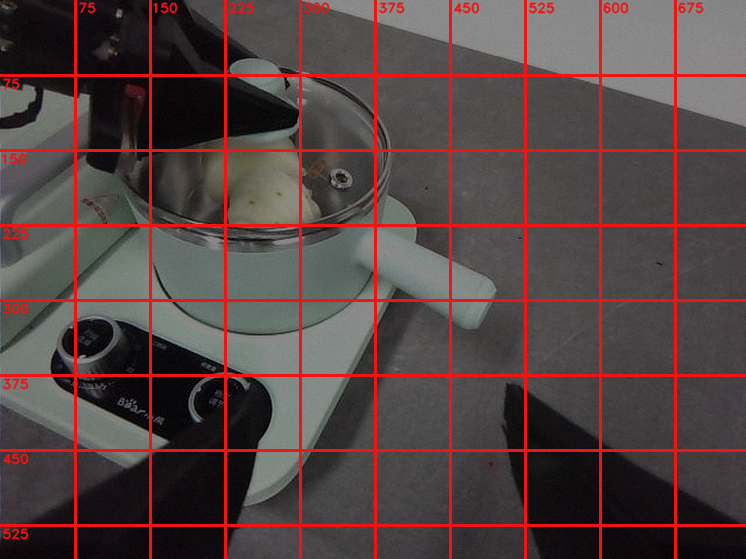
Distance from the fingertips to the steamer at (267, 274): 7.1 inches.
